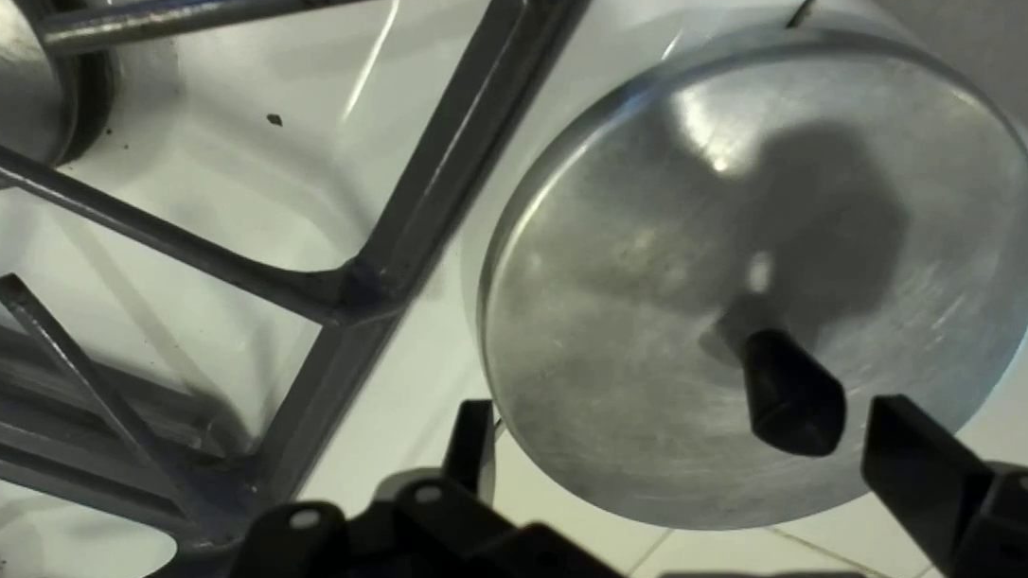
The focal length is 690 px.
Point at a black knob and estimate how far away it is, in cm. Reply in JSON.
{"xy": [794, 394], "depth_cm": 16.3}
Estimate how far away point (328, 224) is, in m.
0.23
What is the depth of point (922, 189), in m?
0.17
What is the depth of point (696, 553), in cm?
28.1
